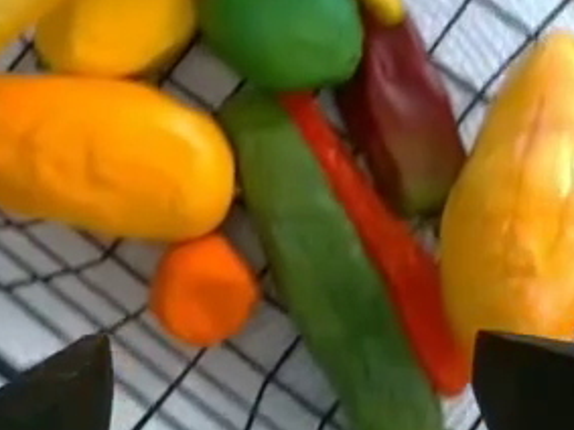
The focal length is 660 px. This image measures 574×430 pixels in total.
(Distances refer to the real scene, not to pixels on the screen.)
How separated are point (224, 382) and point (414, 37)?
160 millimetres

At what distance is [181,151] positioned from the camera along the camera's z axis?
0.764ft

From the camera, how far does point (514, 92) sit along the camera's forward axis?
0.237m

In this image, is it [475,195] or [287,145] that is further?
[287,145]

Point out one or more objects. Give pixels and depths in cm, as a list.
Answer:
- lime (280, 15): 23.7 cm
- yellow-orange fruit (88, 155): 22.6 cm
- red chili (388, 246): 25.3 cm
- green cucumber (331, 287): 24.3 cm

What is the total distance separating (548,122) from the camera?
0.226m

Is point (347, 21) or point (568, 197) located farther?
point (347, 21)

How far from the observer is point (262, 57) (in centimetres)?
24.1

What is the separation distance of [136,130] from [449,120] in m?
0.121

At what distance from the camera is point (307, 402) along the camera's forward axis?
0.901ft

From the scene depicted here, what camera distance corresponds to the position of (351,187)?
0.849ft

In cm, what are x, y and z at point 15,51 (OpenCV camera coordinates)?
(-11.8, -7.1, 27.9)

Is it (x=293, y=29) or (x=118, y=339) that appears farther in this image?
(x=118, y=339)

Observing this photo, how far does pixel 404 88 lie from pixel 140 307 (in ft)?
0.441

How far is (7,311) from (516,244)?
7.96 inches

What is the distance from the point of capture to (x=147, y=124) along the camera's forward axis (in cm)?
23.1

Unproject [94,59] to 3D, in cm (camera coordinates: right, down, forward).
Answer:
(-7.1, -5.7, 24.1)

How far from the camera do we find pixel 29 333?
27.0 centimetres
